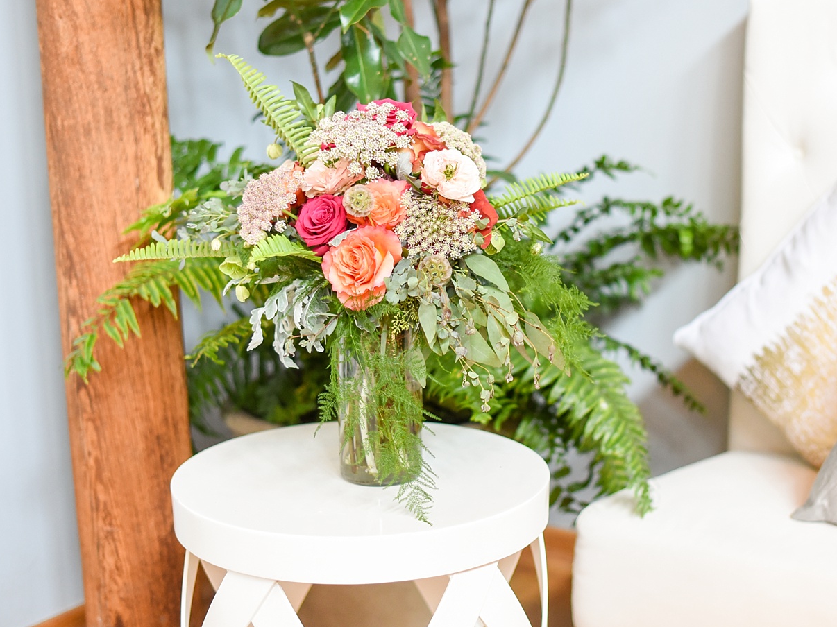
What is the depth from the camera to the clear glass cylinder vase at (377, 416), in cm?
113.5
